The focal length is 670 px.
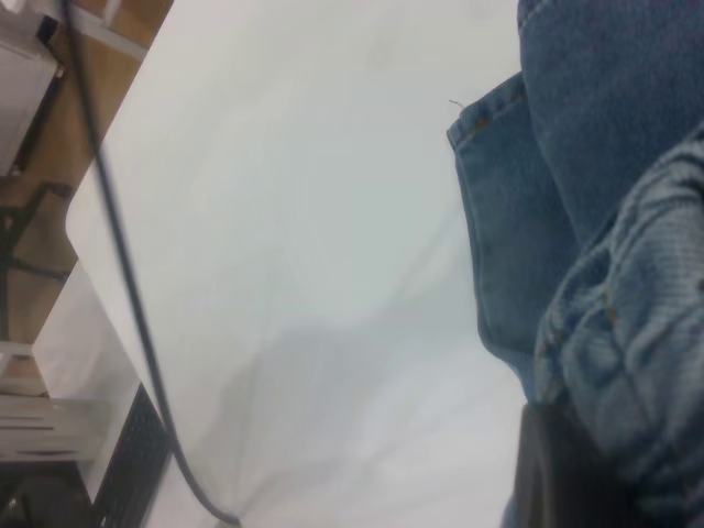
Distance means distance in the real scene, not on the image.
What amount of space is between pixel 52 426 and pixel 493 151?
1231 mm

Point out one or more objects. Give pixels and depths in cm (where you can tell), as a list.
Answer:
- leg hems (490, 198): 39.7 cm
- ruffled waistband (638, 331)
- cable (138, 309)

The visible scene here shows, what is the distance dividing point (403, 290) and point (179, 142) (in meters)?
0.325

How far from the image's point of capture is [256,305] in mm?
530

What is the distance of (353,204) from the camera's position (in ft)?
1.575

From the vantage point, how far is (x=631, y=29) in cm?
35.1

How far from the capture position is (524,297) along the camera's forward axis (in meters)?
0.368

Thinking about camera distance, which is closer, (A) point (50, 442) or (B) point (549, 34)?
(B) point (549, 34)

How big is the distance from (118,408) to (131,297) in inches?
29.52

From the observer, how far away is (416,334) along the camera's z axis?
16.60 inches

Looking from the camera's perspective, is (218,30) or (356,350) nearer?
(356,350)

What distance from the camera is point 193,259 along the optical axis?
1.972ft

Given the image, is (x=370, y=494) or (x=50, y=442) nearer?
(x=370, y=494)

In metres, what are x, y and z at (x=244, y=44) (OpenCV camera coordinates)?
(-0.091, -0.204, 0.606)

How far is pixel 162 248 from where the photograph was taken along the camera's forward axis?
2.102 ft

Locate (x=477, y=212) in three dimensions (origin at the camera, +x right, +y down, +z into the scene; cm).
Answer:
(7.9, -3.5, 40.0)

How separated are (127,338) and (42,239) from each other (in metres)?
2.818

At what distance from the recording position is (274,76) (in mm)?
568
